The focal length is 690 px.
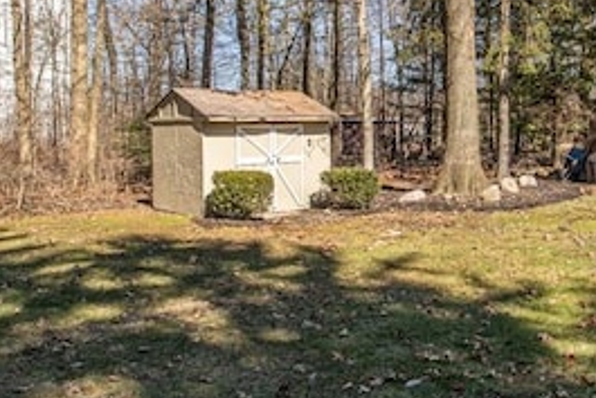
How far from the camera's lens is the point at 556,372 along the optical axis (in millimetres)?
4614

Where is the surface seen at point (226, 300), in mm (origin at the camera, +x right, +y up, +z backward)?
(-640, -972, -7308)

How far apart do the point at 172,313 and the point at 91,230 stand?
6.12 m

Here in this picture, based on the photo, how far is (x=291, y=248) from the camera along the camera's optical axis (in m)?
9.92

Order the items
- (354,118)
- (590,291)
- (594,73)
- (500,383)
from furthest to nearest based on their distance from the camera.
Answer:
(354,118) > (594,73) > (590,291) > (500,383)

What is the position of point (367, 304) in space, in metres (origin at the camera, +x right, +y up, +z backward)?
(0.69, -1.00, -6.75)

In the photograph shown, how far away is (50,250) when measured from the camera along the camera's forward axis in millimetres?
10503

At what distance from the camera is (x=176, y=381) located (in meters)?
5.17

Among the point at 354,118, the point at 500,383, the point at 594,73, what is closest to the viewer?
the point at 500,383

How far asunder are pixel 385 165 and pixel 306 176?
9036 mm

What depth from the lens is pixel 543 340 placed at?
525 centimetres

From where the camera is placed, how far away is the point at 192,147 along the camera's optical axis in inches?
584

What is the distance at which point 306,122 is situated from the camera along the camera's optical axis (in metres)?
15.4

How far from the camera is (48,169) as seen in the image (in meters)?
19.0

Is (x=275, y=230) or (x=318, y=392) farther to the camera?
(x=275, y=230)

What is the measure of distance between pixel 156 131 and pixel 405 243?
8320 millimetres

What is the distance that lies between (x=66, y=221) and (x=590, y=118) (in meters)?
13.3

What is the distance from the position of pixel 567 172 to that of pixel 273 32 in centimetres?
921

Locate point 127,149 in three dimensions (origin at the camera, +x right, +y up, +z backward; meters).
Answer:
(-4.55, 1.47, -21.03)

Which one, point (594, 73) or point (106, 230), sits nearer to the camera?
point (106, 230)

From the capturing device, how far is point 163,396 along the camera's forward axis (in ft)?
16.1

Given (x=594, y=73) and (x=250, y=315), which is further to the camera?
(x=594, y=73)

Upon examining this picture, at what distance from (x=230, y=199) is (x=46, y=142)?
14410 millimetres
